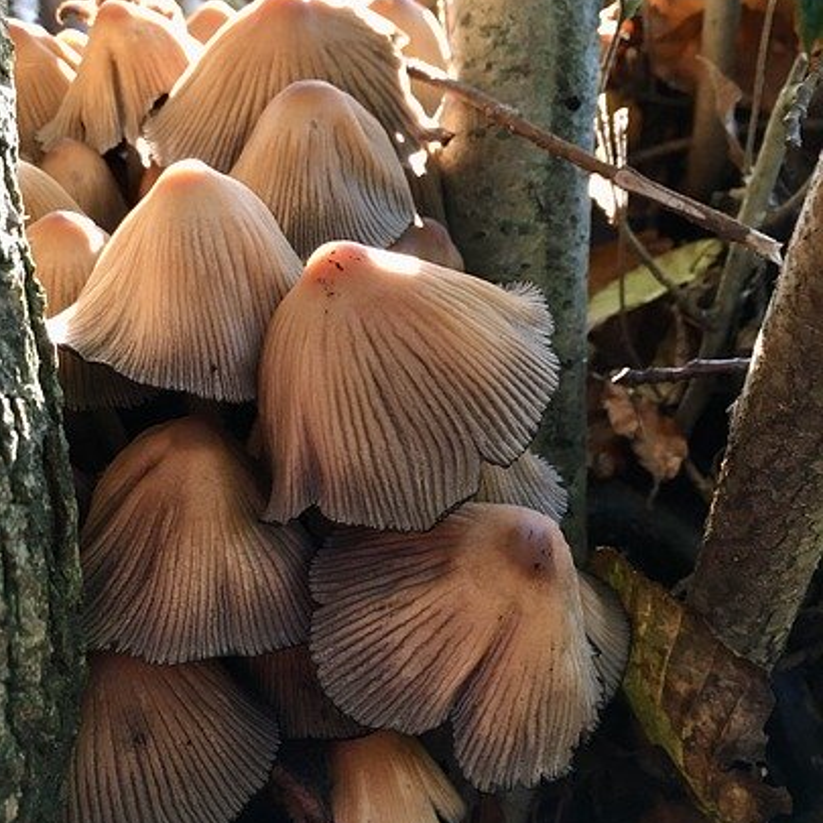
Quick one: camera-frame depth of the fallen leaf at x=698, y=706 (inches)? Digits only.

9.5

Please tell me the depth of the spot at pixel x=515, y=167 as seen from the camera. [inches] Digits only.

10.4

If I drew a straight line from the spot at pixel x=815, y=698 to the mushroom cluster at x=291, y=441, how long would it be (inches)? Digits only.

4.2

